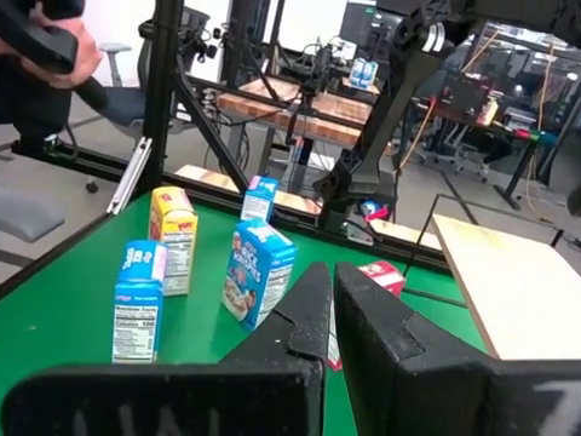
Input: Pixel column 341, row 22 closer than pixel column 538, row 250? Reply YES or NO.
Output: NO
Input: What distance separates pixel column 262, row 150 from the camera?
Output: 9.1 ft
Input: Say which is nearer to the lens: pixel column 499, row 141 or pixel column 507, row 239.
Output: Pixel column 507, row 239
